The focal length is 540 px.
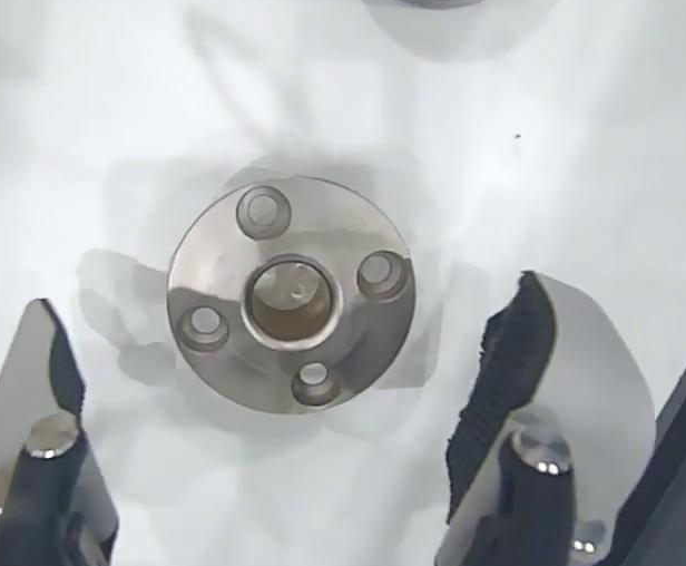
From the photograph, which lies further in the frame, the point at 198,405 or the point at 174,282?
the point at 198,405

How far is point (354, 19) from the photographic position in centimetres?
12.6

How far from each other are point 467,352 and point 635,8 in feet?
0.313

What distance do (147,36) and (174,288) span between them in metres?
0.061

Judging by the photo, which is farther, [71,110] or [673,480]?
[673,480]

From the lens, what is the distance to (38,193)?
0.411 ft

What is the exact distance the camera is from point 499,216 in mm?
143

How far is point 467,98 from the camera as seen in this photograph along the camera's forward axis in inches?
5.30

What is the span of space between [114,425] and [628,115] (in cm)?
16.1

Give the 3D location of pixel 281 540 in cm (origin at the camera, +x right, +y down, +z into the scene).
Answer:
(-2.0, 8.1, 16.1)

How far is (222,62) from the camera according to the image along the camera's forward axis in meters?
0.124

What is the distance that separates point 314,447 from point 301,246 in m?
0.071

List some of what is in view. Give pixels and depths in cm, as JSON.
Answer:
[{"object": "round metal flange", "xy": [292, 296], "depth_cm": 11.0}]

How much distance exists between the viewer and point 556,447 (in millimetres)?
84

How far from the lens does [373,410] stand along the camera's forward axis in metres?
0.153

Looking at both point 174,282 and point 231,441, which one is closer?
point 174,282

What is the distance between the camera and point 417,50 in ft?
0.427

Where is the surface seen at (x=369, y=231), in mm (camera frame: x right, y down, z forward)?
(4, -10, 109)
